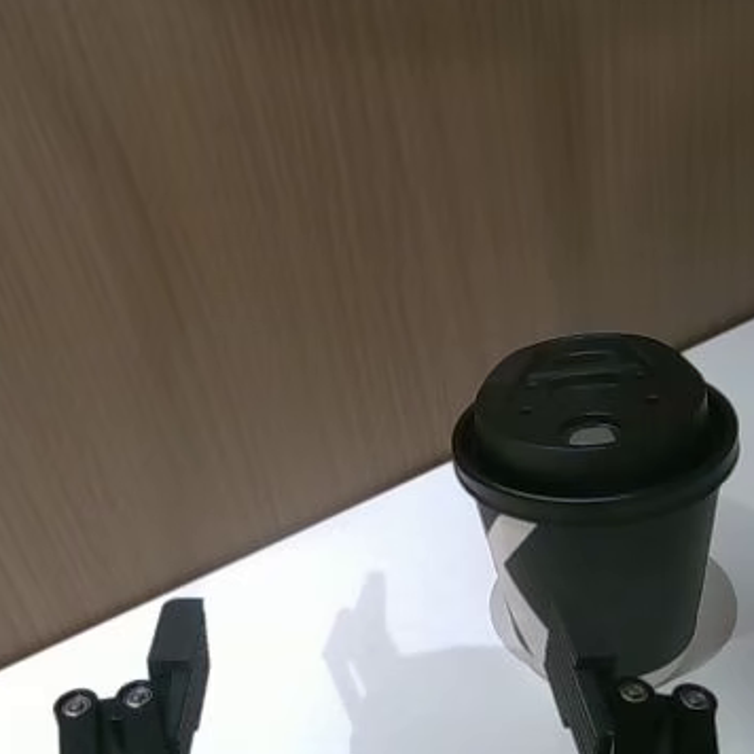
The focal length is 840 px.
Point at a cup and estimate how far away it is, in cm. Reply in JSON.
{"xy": [596, 447], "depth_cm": 23.5}
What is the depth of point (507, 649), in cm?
32.4
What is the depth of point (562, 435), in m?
0.250
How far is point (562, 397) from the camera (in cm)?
26.3
